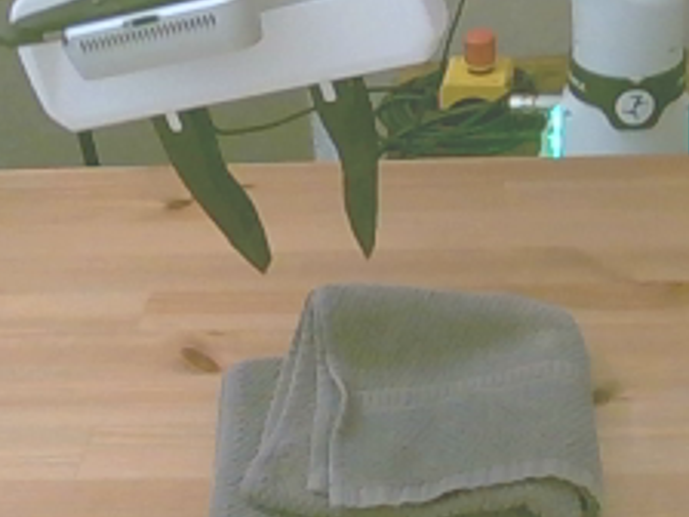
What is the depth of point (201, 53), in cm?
55.0
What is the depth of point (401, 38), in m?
0.530
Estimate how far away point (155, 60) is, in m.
0.556
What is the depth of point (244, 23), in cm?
53.9
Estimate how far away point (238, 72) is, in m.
0.552
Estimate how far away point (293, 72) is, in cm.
54.9
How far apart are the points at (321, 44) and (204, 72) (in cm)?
5.9
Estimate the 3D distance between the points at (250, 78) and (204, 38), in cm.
2.7
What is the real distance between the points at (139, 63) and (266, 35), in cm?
6.5
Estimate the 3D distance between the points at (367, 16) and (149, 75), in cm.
11.2
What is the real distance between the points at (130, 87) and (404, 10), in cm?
14.1
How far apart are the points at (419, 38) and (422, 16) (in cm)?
1.0
